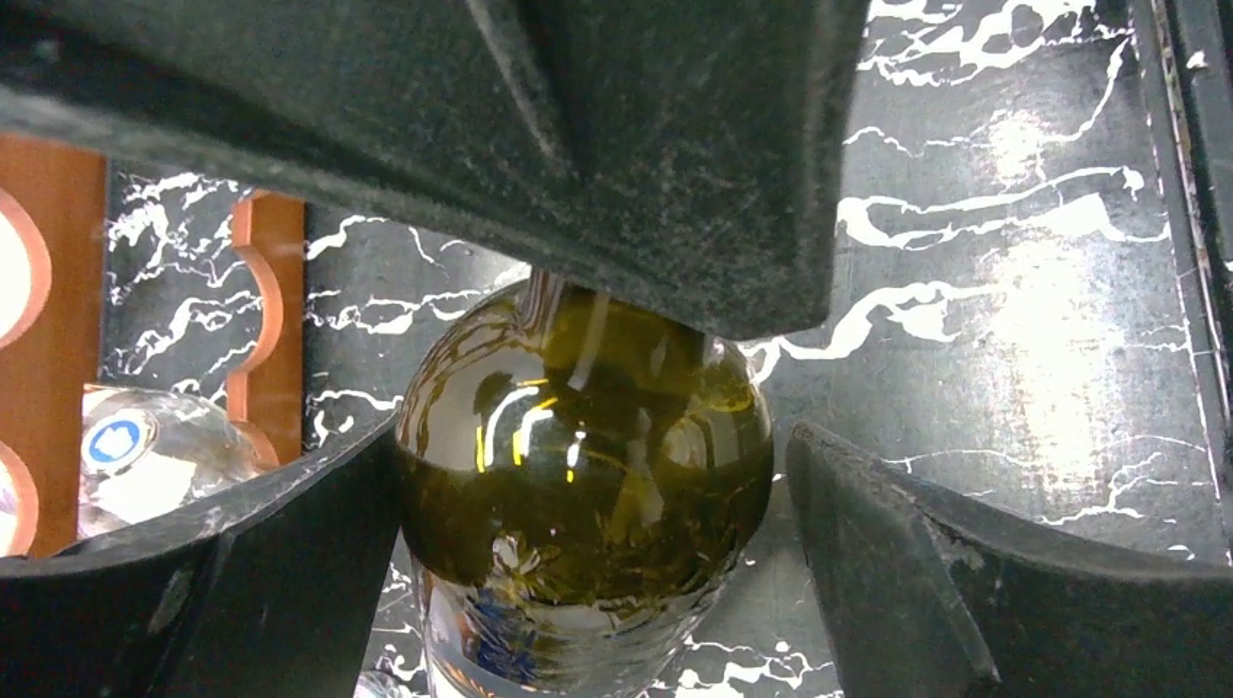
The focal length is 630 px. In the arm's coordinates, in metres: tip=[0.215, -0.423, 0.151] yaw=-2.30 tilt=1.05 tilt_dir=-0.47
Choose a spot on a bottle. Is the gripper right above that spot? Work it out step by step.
Bottle: at (583, 429)
Spot straight below the gripper: (595, 429)
Error right in the picture ≈ 0.020 m
Error up in the picture ≈ 0.000 m
Picture right, in the arm's axes = (cos(yaw), sin(yaw)) = (cos(-2.30), sin(-2.30)) = (-0.666, -0.746)
Picture up, in the arm's axes = (-sin(yaw), cos(yaw)) = (0.746, -0.666)
Move = error right × picture right + error up × picture up = 0.020 × (-0.666, -0.746) + 0.000 × (0.746, -0.666) = (-0.013, -0.015) m
Goal = tip + move = (0.215, -0.423) + (-0.013, -0.015) = (0.202, -0.438) m
Length of the move = √((-0.013)² + (-0.015)²) = 0.01985 m
Lined up (within 0.02 m)? 0.01985 < 0.02, so yes
